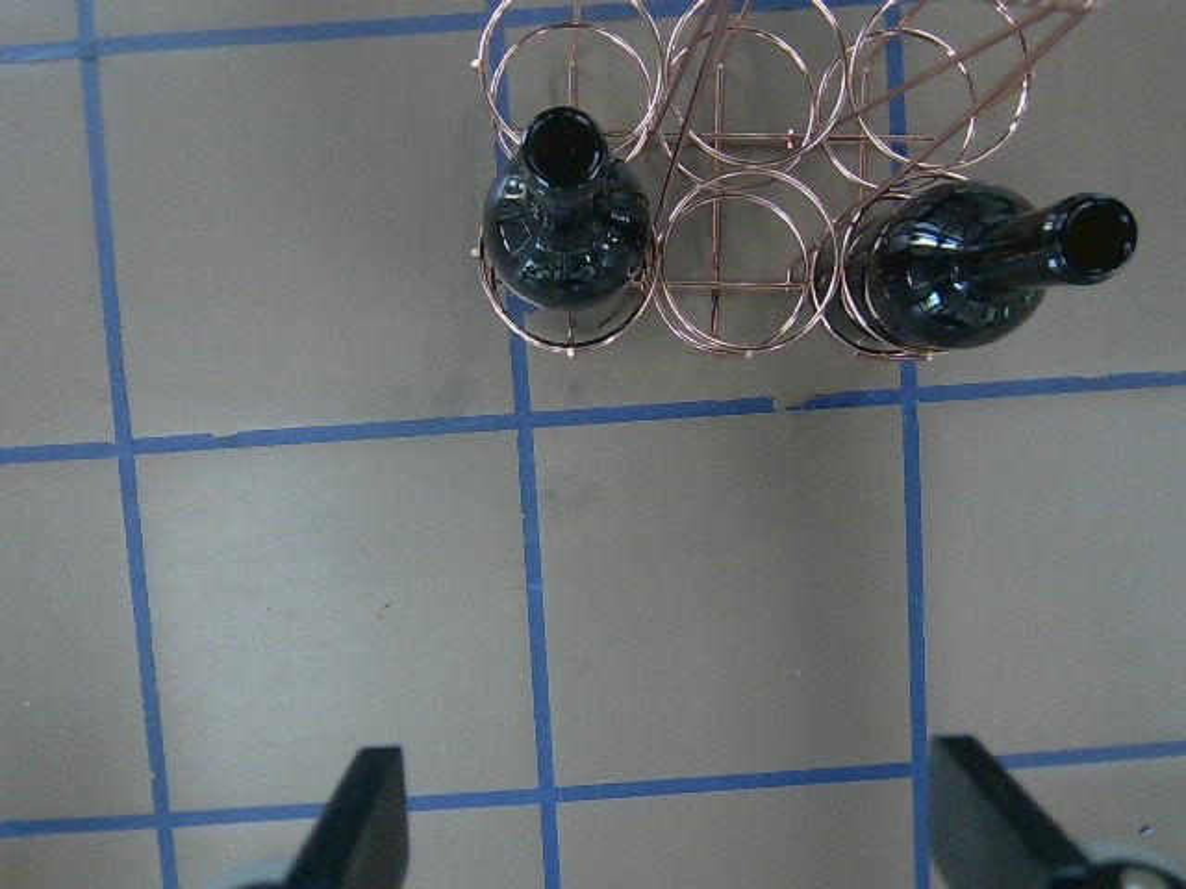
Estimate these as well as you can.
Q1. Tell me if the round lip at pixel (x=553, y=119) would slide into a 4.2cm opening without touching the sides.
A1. Yes.

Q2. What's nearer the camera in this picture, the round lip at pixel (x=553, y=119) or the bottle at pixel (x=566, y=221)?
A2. The round lip.

